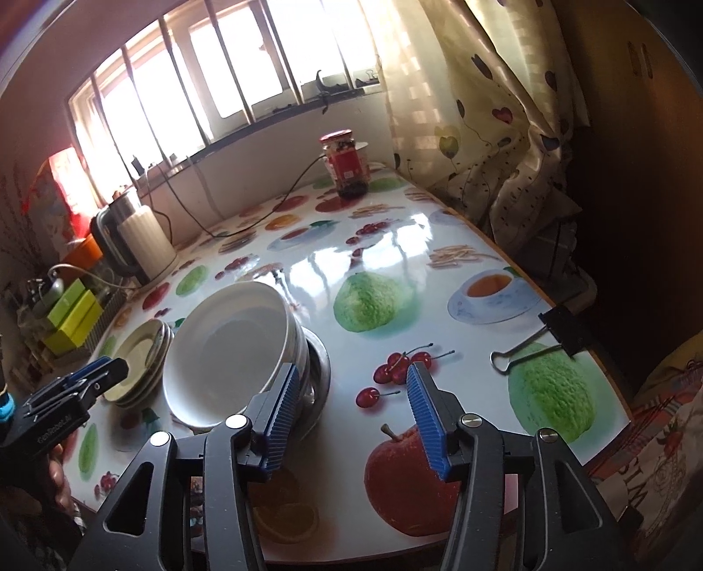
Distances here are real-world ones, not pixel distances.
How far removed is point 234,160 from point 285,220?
0.296 m

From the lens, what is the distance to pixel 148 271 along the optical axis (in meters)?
0.508

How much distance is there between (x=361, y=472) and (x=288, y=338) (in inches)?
4.19

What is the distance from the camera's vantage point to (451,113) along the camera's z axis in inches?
16.91

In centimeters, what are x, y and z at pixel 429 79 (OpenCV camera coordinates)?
(15.9, -44.3, 39.5)

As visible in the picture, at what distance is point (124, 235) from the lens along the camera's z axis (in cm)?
43.9

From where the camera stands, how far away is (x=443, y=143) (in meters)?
0.483

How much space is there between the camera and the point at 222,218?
0.710 meters

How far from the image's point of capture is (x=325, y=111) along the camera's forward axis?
573 millimetres

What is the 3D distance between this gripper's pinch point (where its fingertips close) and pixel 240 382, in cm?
7.7

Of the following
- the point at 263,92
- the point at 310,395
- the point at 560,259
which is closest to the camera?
the point at 310,395

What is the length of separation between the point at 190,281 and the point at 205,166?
377 mm

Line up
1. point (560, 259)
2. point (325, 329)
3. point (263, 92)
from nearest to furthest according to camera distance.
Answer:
point (325, 329) → point (560, 259) → point (263, 92)

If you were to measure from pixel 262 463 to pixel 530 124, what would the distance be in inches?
25.80

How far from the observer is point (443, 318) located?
0.777ft

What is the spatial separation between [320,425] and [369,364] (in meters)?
0.066

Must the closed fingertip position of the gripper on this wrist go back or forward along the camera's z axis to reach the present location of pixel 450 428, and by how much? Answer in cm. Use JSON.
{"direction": "back", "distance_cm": 5.7}

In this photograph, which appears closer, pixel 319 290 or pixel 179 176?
pixel 319 290

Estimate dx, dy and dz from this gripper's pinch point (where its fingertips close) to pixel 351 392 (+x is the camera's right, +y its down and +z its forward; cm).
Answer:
(-0.1, 4.0, 8.0)

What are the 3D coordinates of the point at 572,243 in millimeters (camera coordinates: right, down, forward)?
(576, -143, 516)

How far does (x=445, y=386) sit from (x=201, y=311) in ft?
0.654

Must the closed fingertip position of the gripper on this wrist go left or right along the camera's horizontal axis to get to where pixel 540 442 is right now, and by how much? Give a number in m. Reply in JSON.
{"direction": "right", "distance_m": 0.056}

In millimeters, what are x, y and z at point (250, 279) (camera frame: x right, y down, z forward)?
(-154, -29, 394)

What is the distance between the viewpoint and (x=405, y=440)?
167 mm

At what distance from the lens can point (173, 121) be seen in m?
0.521

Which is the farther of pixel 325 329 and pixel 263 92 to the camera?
pixel 263 92

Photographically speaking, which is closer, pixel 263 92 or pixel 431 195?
pixel 431 195
